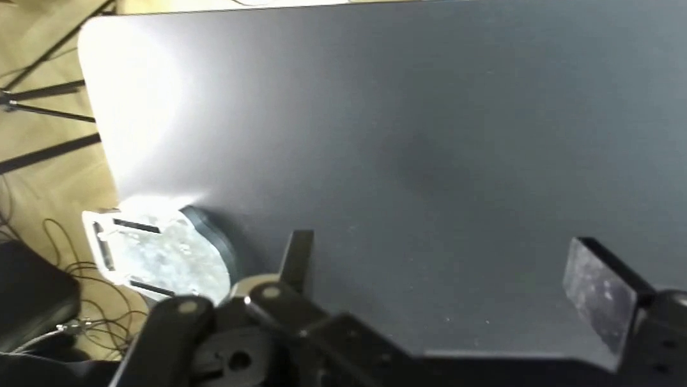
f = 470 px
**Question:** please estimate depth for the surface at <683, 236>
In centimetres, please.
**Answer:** The camera is 40.3 centimetres from the surface at <683, 236>.

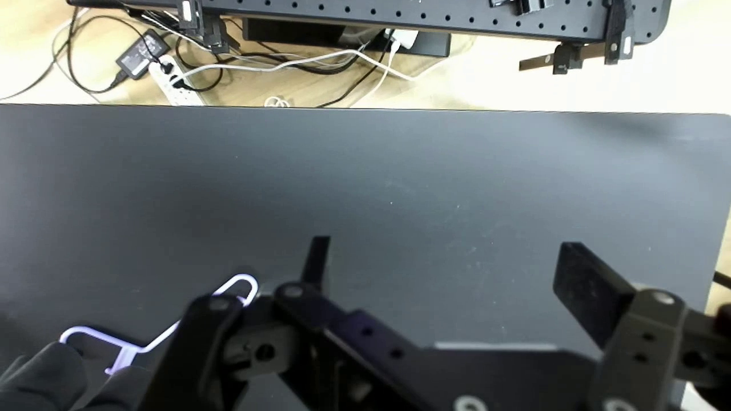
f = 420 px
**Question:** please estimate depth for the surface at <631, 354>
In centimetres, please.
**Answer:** The camera is 8.6 centimetres from the surface at <631, 354>.

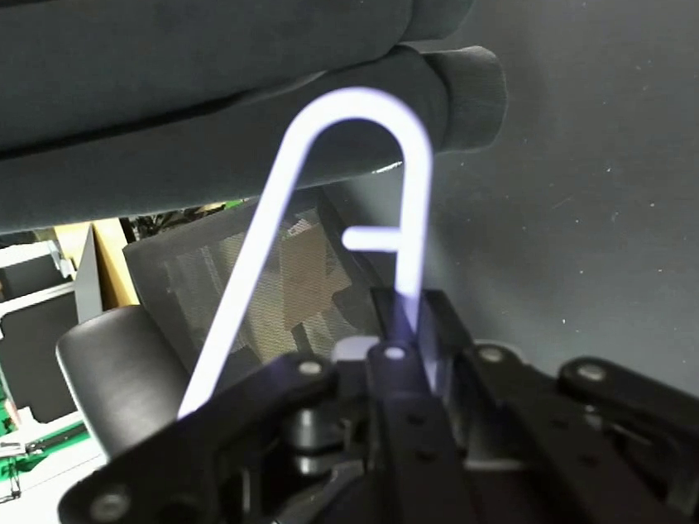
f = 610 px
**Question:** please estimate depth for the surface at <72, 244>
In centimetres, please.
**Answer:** The camera is 196.2 centimetres from the surface at <72, 244>.

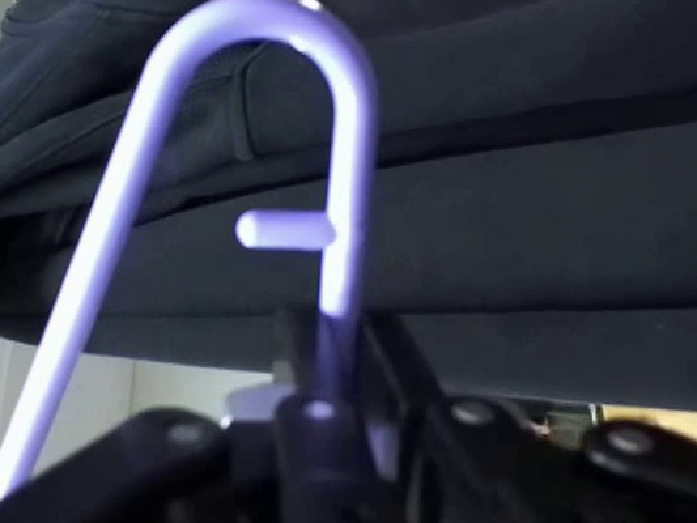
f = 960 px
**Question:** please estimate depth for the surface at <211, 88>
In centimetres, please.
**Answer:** The camera is 38.2 centimetres from the surface at <211, 88>.

